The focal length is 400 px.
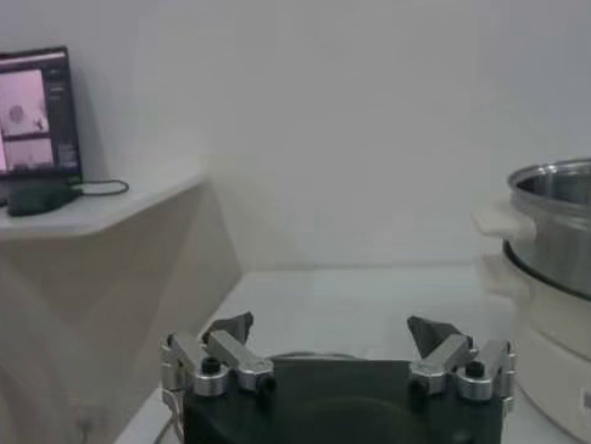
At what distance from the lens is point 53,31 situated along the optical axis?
0.80 meters

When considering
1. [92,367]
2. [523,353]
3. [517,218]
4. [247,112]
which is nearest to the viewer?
[517,218]

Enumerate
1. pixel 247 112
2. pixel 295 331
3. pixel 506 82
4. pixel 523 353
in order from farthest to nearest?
pixel 247 112
pixel 506 82
pixel 295 331
pixel 523 353

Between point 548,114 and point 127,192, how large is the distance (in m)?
0.71

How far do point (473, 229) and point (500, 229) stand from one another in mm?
399

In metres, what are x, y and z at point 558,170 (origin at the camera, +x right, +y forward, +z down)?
(0.320, 0.468, -0.063)

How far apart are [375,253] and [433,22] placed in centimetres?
41.7

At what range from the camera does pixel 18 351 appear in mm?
1010

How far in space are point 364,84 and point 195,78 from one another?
1.041ft

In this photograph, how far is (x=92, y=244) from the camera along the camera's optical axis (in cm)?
90.1

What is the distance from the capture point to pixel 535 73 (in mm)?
642

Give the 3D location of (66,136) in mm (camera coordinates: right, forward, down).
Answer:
(-449, 808, -169)

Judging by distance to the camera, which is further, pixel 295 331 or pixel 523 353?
pixel 295 331

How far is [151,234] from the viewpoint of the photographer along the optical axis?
864mm

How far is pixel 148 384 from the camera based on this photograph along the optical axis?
0.96 meters

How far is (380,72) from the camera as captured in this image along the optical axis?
693mm

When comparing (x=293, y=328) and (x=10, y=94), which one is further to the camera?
(x=10, y=94)

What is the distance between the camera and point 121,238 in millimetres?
877

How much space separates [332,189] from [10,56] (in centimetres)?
67.9

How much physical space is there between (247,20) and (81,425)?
3.366 ft

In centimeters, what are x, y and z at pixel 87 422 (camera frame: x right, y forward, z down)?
(-52.0, 102.0, 50.1)

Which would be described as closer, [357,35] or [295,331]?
[295,331]

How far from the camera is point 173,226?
84.9 centimetres
